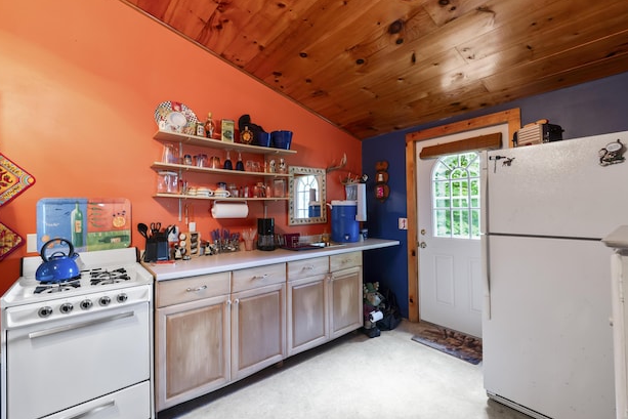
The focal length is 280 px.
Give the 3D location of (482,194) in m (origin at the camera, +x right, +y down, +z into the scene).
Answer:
(1.13, -0.10, 1.89)

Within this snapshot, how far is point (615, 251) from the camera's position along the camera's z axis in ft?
2.70

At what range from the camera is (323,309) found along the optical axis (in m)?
2.52

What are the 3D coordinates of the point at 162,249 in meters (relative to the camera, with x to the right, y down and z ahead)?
(-1.14, 0.30, 2.13)

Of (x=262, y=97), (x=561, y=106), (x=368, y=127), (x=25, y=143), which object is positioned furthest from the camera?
(x=368, y=127)

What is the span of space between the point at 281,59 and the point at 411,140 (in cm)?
165

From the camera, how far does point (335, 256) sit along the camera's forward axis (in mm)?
2624

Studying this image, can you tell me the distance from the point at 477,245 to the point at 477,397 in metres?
1.33

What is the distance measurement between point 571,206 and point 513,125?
1203 mm

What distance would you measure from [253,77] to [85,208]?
1.85 m

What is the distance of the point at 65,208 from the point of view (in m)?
1.95

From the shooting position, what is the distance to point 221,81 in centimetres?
262

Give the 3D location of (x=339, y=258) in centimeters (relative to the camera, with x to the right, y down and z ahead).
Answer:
(24, 46, 265)

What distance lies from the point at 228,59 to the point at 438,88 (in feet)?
6.30

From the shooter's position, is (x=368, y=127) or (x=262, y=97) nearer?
(x=262, y=97)

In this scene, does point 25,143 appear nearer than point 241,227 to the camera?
Yes

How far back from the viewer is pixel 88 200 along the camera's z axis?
2028 millimetres

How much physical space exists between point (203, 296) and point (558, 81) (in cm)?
302

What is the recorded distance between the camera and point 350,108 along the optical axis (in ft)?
9.97

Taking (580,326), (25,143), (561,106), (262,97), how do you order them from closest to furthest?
(580,326) < (25,143) < (561,106) < (262,97)

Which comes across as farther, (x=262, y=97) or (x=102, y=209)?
(x=262, y=97)

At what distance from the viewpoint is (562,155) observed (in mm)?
1576

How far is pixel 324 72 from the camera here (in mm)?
2533
